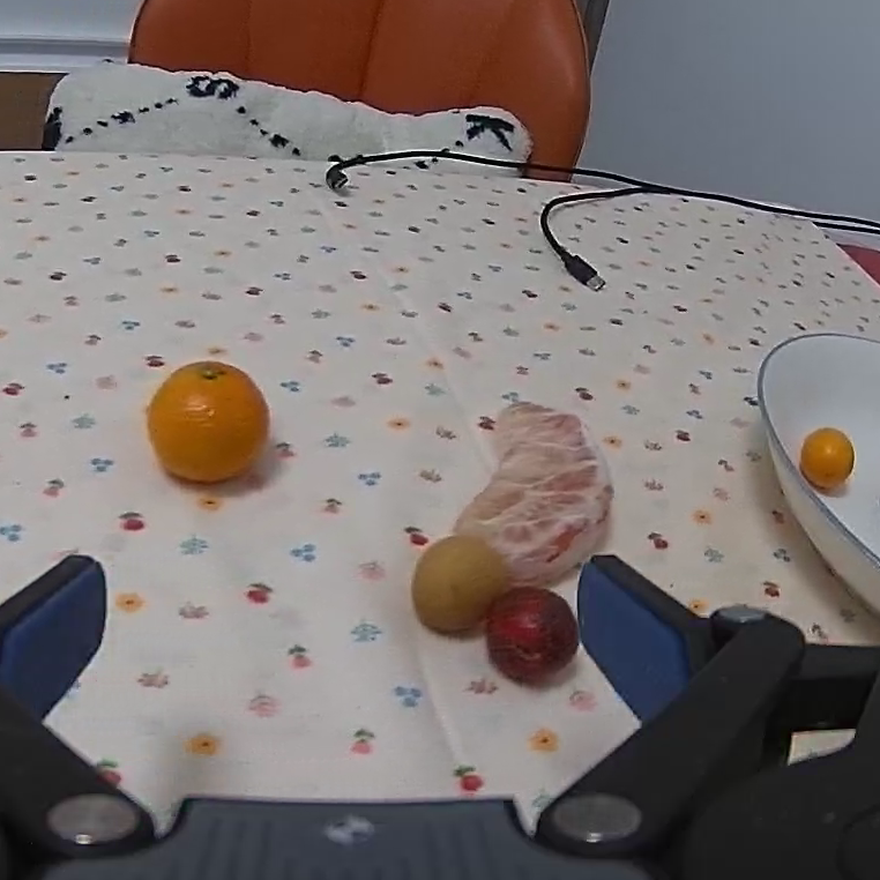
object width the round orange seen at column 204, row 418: 4 centimetres
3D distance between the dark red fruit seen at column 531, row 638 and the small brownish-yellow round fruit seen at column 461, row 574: 3 centimetres
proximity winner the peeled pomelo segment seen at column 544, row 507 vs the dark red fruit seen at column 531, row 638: the dark red fruit
